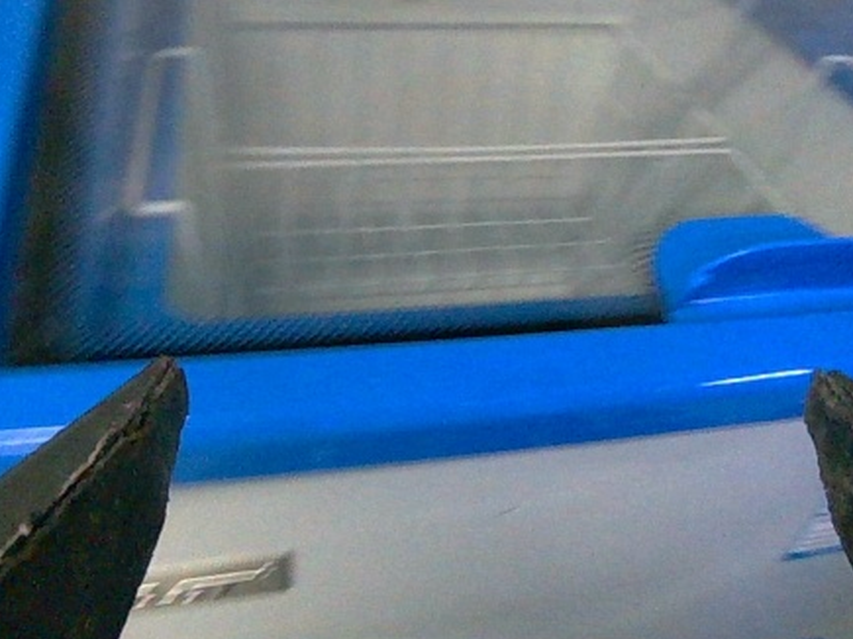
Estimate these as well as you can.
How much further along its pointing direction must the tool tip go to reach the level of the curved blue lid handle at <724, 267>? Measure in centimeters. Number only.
13.5

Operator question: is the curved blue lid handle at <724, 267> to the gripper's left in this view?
no

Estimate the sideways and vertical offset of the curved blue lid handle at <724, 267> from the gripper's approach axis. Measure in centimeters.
8.8 to the right; 6.8 down

